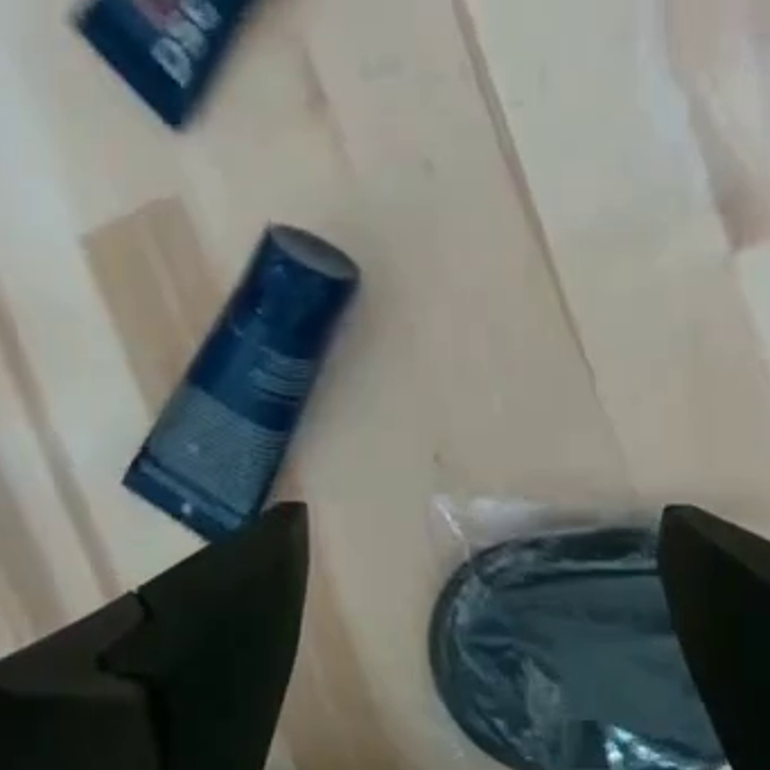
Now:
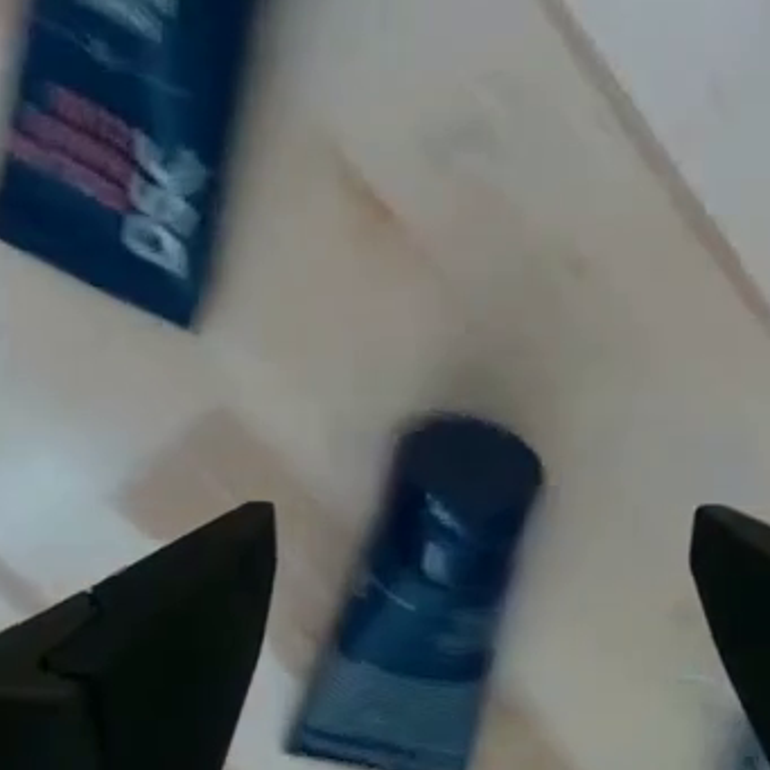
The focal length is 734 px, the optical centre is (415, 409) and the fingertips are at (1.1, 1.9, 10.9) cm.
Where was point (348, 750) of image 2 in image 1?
[169, 475]
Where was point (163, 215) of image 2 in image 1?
[185, 41]
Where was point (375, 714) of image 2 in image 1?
[195, 446]
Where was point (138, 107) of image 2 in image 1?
out of view
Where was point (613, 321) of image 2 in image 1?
[440, 208]
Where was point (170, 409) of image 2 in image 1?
[142, 186]
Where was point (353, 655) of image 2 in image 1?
[194, 386]
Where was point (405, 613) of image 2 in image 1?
[238, 342]
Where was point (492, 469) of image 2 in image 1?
[326, 259]
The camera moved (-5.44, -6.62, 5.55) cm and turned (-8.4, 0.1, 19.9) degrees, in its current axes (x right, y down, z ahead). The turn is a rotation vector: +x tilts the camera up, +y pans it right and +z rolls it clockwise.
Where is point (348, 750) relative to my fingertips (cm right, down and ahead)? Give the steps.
In image 1: (169, 475)
Lens distortion: small
With the camera's turn undone = (169, 475) rotated by (8.4, -0.1, -19.9) degrees = (189, 449)
Disparity in y = 449 - 750 = -301 px
Pixels from centre = 449 - 409 = 40 px
Depth = (focal length * move down - pixels from centre * move ahead) / disparity = (734 * (-6.62) - 40 * 5.55) / (-301) = (-4859.08 - 222) / (-301) = -5081.08 / (-301) = 16.9 cm
Right of the camera = (x - centre x) * depth / focal length = (348 - 415) * 16.9 / 734 = -1.5 cm
Down from the camera = (y - centre y) * depth / focal length = (750 - 409) * 16.9 / 734 = 7.9 cm
Offset = (right, down, depth) - fingertips = (-1.5, 7.9, 16.9) - (1.1, 1.9, 10.9) = (-2.6, 6.0, 6.0) cm
Between the fingers? no
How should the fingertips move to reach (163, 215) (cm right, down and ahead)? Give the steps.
In image 1: (185, 41)
Lens distortion: small
With the camera's turn undone = (185, 41) rotated by (8.4, -0.1, -19.9) degrees = (25, 10)
Disparity in y = 10 - 215 = -205 px
Pixels from centre = 10 - 409 = -399 px
Depth = (focal length * move down - pixels from centre * move ahead) / disparity = (734 * (-6.62) - (-399) * 5.55) / (-205) = (-4859.08 - (-2214.45)) / (-205) = -2644.63 / (-205) = 12.9 cm
Right of the camera = (x - centre x) * depth / focal length = (163 - 415) * 12.9 / 734 = -4.4 cm
Down from the camera = (y - centre y) * depth / focal length = (215 - 409) * 12.9 / 734 = -3.4 cm
Offset = (right, down, depth) - fingertips = (-4.4, -3.4, 12.9) - (1.1, 1.9, 10.9) = (-5.5, -5.3, 2.0) cm
Between the fingers? no
